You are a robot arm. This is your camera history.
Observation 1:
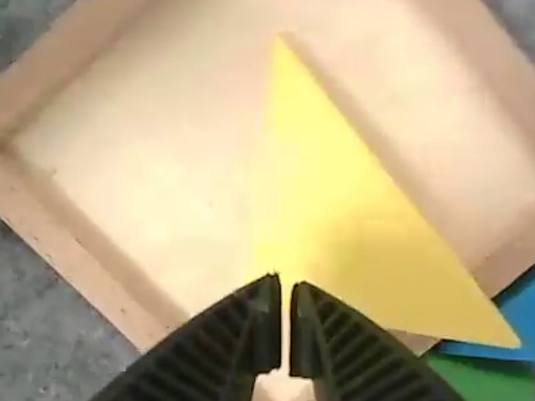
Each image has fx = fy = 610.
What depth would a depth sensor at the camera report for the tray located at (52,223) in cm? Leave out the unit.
15

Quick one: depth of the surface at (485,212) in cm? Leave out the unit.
16

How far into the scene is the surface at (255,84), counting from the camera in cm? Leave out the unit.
15

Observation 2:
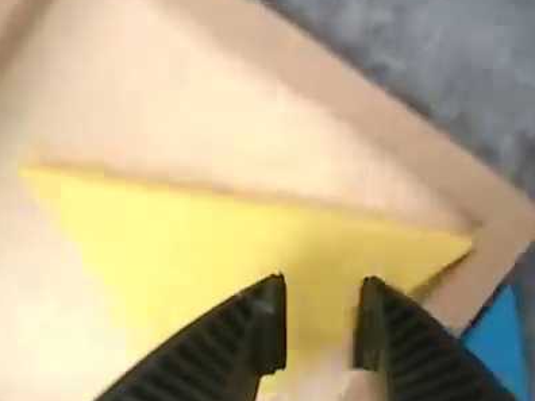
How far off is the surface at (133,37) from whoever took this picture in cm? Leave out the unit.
13

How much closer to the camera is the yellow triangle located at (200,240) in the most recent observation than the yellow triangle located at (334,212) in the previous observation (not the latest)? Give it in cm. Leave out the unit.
2

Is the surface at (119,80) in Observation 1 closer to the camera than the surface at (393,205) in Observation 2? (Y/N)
N

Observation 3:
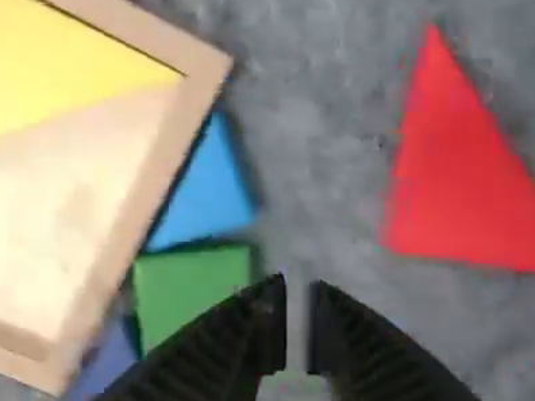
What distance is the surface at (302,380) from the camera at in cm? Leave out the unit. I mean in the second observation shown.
14

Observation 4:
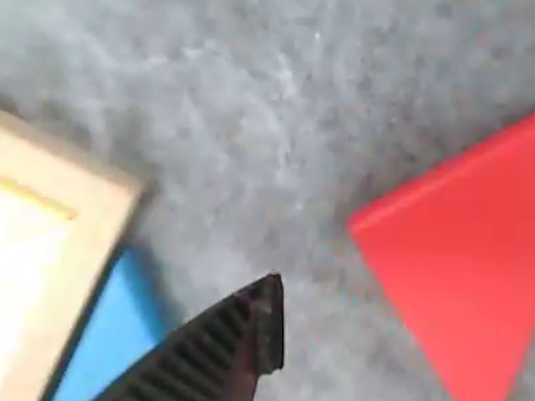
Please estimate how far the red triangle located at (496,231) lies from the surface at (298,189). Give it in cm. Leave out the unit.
4

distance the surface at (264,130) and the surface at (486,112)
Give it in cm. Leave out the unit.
5

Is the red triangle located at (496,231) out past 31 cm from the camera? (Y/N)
N

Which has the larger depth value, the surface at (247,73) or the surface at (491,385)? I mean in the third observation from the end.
surface at (247,73)

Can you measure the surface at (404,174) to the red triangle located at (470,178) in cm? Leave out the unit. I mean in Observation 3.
2

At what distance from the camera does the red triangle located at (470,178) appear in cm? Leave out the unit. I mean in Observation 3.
18

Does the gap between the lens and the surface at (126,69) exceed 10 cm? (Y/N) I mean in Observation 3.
Y

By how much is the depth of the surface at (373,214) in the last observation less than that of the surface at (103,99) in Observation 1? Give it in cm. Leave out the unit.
2

